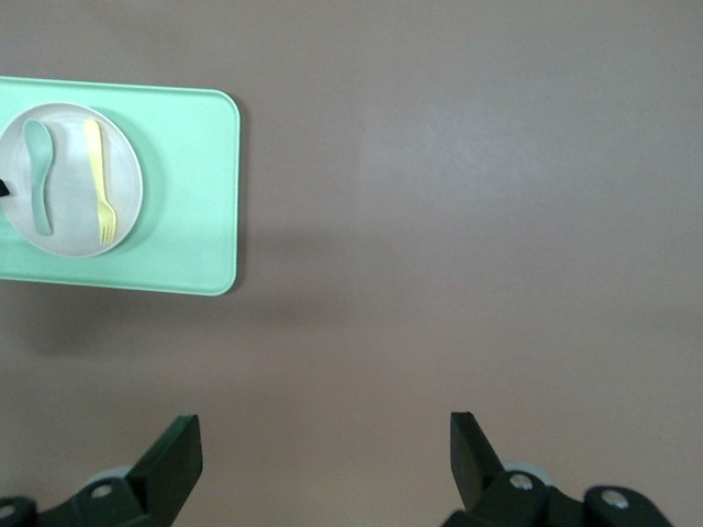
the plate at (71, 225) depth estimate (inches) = 22
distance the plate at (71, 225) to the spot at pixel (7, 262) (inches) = 5
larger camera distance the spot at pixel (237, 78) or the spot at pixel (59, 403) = spot at pixel (59, 403)
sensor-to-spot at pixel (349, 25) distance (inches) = 20
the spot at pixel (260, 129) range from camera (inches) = 21
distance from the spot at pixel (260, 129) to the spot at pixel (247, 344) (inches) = 11
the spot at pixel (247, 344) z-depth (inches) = 23
